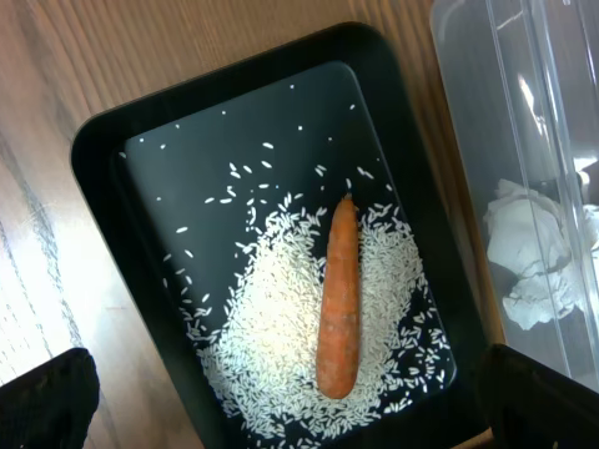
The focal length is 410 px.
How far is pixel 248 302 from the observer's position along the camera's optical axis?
269 mm

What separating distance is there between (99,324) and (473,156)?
0.908ft

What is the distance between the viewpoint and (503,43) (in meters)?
0.28

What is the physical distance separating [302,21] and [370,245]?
15.2cm

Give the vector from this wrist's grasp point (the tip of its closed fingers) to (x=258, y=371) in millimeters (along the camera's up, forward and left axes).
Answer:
(-66, 181, 23)

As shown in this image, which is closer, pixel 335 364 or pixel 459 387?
pixel 335 364

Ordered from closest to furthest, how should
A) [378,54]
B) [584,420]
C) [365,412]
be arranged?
[584,420], [378,54], [365,412]

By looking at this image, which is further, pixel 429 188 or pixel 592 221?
pixel 592 221

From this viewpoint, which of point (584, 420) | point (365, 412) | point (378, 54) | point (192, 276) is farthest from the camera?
point (365, 412)

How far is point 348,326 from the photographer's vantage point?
0.26 m

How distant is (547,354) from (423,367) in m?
0.08

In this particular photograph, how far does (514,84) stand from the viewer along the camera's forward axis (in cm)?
29.0

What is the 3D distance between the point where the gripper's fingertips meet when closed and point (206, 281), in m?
0.18

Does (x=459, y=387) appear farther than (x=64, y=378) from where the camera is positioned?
Yes

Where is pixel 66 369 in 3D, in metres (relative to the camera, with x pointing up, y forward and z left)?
(-0.030, 0.081, 0.048)

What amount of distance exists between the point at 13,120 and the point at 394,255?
0.844 ft

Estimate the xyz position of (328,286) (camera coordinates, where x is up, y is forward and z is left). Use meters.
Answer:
(-0.040, 0.261, -0.018)

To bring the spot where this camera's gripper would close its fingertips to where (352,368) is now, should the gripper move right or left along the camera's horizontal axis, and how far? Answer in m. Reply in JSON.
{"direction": "right", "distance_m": 0.039}

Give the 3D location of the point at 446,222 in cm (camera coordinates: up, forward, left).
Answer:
(0.1, 25.3, -9.0)

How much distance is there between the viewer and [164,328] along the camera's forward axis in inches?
9.76

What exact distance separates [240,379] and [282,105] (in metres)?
0.18

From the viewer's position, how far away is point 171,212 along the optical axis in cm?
25.5

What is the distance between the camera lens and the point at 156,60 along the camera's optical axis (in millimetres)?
245

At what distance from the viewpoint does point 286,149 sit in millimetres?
263

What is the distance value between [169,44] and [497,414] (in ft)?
0.82

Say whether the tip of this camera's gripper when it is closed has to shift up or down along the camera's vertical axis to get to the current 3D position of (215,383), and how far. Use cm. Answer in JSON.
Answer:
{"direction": "down", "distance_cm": 7.4}

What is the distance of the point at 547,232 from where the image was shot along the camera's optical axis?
0.876ft
